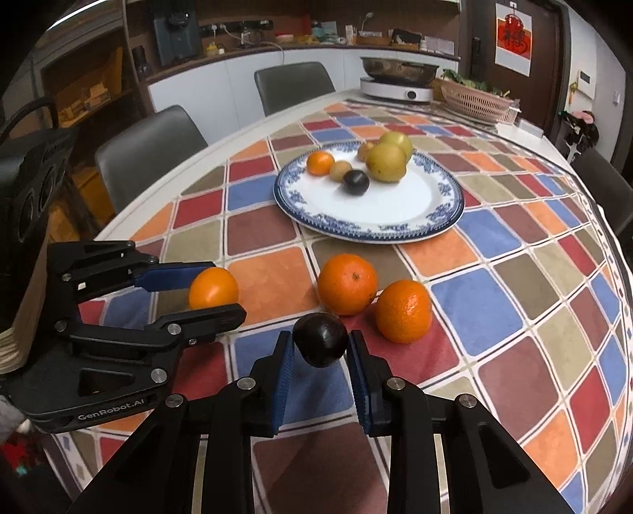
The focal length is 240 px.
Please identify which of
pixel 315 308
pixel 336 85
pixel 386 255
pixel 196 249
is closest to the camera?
pixel 315 308

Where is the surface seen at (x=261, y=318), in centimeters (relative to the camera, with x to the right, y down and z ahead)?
(-4.3, 3.3, 17.3)

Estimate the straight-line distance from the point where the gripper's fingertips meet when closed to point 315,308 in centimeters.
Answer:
4.7

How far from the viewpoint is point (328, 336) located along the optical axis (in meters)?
0.108

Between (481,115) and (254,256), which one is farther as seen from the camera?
(481,115)

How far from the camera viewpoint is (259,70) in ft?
2.042

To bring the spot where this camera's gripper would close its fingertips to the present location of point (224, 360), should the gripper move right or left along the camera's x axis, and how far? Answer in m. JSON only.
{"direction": "left", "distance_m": 0.068}

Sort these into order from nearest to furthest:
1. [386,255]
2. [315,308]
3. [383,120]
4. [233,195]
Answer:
[315,308] → [386,255] → [233,195] → [383,120]

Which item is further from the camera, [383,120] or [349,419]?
[383,120]

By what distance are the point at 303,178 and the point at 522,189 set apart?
1.110 ft

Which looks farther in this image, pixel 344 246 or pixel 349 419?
pixel 344 246

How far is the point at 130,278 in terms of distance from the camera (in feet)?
0.386

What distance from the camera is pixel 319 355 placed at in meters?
0.109

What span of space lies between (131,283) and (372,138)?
0.407 m

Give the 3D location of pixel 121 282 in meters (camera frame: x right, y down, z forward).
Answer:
(-0.122, 0.006, 0.114)

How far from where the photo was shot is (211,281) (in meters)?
0.134

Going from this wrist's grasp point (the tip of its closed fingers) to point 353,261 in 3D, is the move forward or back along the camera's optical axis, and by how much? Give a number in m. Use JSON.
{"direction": "forward", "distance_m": 0.028}

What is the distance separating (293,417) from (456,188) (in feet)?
0.914

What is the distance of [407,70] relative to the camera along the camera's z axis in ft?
1.580

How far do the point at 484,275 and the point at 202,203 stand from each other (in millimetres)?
326

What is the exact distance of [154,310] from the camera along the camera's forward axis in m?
0.182

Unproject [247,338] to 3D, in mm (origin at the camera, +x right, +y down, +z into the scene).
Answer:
(-51, 47, 163)

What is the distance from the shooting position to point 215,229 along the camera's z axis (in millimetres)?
243

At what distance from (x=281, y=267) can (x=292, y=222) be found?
57 millimetres

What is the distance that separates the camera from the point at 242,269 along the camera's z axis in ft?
0.669

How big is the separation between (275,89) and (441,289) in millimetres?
877

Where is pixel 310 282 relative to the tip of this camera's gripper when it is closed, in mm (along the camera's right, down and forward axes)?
(-9, -29, 60)
